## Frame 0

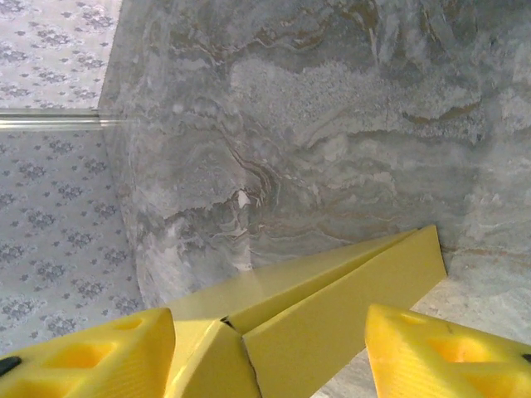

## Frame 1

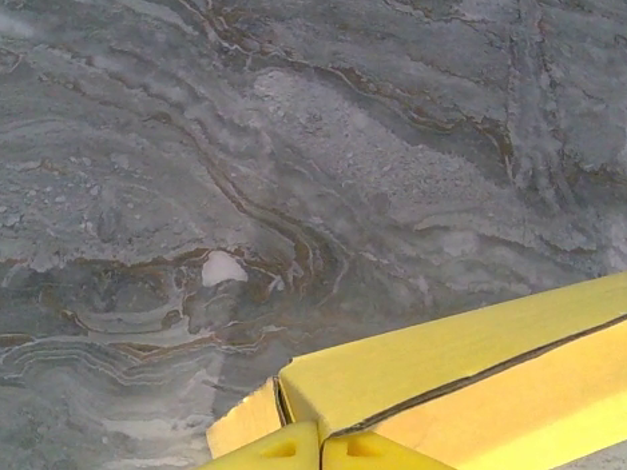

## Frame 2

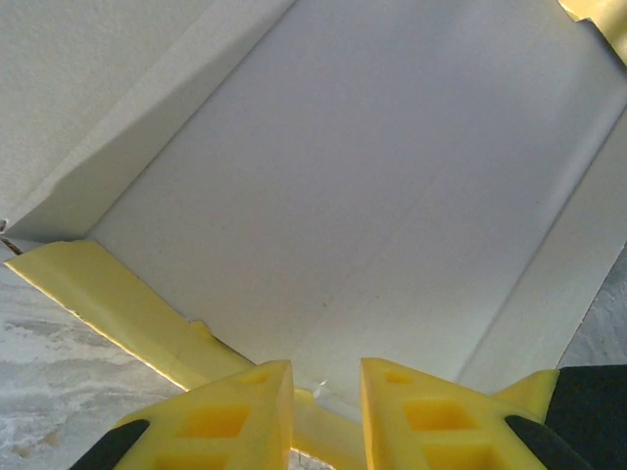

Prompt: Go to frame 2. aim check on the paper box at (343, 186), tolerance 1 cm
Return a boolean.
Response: false

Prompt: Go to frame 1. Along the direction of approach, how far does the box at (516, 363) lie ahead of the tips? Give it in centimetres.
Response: It's 1.9 cm.

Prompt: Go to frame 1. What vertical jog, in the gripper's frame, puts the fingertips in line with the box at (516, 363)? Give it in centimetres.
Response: Nudge it 0.6 cm up.

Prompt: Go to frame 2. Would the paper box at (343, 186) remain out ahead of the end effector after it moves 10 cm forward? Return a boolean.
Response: false

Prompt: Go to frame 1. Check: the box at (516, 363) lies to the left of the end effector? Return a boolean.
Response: false

